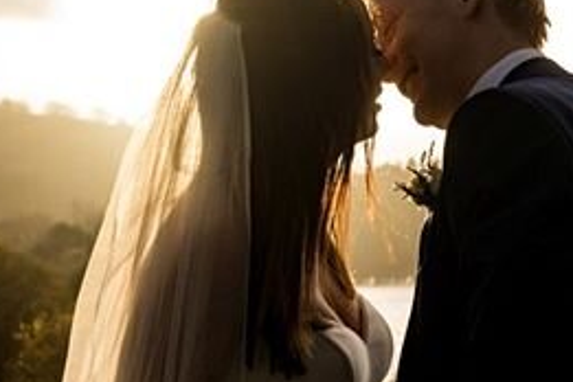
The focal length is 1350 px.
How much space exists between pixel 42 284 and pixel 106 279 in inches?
1634

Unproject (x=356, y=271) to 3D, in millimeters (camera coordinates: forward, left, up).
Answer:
(3402, -177, -202)

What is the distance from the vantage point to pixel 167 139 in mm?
2701

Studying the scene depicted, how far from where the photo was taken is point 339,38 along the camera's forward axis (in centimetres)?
264

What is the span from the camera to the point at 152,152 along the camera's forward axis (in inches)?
107

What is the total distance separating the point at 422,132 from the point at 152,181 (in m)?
0.74

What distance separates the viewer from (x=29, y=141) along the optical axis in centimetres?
6842

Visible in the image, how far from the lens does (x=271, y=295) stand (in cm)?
253

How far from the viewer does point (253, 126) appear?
2618 mm

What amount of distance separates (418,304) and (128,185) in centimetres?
70

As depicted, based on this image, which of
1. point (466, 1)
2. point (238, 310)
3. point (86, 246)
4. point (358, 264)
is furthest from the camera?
point (86, 246)

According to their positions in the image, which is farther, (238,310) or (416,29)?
(416,29)

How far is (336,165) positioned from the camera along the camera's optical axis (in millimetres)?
2662

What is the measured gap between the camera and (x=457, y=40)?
293 cm

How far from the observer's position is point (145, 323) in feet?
8.15

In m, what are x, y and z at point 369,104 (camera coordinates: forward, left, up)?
(2.68, -0.17, 0.17)

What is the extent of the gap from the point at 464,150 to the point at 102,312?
835 mm

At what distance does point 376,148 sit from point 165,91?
1.48 ft

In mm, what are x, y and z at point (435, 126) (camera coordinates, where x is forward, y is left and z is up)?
(3061, -339, 148)

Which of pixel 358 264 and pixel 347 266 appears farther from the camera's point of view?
pixel 358 264

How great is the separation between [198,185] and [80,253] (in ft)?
158

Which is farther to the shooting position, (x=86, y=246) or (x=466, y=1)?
(x=86, y=246)

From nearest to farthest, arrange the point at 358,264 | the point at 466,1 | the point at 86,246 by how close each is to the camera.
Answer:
the point at 466,1 → the point at 358,264 → the point at 86,246
